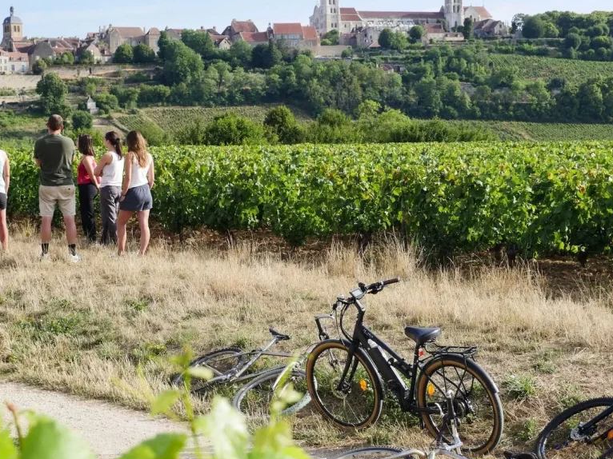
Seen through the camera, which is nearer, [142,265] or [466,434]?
[466,434]

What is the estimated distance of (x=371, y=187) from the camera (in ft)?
39.8

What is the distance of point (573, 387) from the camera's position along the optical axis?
5.76 meters

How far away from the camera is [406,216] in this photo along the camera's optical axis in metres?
11.7

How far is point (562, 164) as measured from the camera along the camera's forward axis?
1478cm

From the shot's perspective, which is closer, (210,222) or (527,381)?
(527,381)

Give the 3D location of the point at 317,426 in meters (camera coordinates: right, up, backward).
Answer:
(0.08, -1.41, -5.79)

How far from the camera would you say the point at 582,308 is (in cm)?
761

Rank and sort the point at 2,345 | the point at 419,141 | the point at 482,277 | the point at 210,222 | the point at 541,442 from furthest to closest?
the point at 419,141 → the point at 210,222 → the point at 482,277 → the point at 2,345 → the point at 541,442

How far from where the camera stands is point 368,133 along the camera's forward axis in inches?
2077

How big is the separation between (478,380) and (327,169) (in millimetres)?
8263

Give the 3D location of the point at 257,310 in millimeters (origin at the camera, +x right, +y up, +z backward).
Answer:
(-493, -812, -8070)

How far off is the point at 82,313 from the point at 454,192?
546 cm

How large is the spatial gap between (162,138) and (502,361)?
172ft

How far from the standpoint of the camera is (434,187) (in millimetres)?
11421

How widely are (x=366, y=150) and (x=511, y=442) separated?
19.0 m

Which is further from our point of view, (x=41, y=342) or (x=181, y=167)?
(x=181, y=167)

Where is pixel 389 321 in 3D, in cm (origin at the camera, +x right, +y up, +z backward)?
(77, -85, -751)

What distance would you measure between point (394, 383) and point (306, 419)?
812mm

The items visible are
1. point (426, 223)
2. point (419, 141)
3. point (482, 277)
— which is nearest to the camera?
point (482, 277)

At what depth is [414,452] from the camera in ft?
15.5

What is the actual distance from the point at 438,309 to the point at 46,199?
18.6 feet

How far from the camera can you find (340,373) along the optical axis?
20.3 feet
